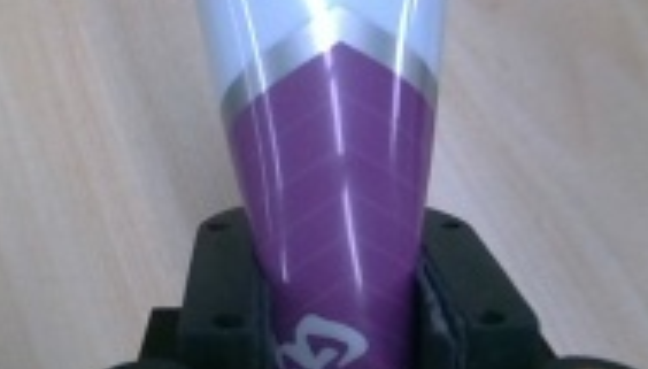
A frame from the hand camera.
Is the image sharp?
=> No, the image is somewhat blurry and low in detail.
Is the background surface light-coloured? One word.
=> Yes
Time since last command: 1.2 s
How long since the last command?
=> 1.2 s
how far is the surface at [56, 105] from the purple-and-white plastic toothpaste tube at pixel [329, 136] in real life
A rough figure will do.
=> About 0.13m, straight-line.
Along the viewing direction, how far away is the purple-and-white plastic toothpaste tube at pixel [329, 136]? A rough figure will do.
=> Maybe 0.08m.
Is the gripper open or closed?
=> The gripper's jaws are closed around an object, with the object keeping them apart.
